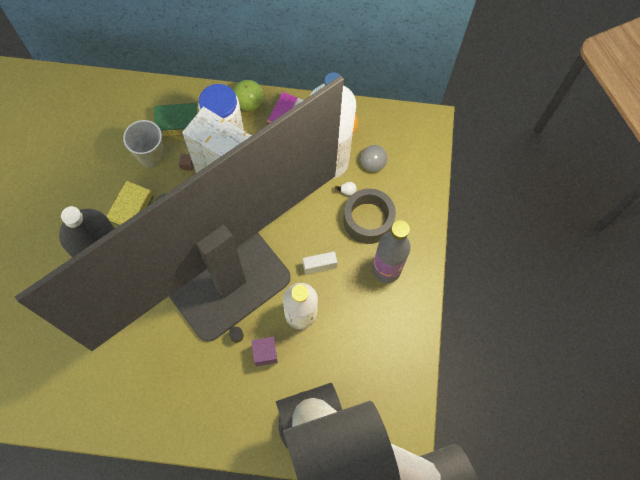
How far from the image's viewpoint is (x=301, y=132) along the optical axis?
3.543 feet

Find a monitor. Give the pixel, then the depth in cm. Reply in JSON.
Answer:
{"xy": [199, 236], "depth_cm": 113.6}

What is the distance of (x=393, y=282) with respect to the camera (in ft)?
4.663

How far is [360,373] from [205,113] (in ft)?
1.891

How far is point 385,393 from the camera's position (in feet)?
4.415

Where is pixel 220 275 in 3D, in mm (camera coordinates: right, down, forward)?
(-179, 64, 1269)

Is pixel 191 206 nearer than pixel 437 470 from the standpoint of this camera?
No

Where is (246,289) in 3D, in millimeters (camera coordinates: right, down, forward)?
(-146, 98, 1401)

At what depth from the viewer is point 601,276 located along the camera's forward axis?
2173 millimetres

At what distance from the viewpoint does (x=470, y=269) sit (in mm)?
2173

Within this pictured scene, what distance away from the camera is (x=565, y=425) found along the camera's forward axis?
6.620 feet

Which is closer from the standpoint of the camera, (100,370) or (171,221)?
(171,221)

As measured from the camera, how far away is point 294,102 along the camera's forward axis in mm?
1527

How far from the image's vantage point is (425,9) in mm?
1547

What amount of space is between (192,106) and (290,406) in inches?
27.57

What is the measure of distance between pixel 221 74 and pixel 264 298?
2.497ft

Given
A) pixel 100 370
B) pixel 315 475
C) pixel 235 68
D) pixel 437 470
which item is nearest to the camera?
pixel 315 475

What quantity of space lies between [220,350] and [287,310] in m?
0.178
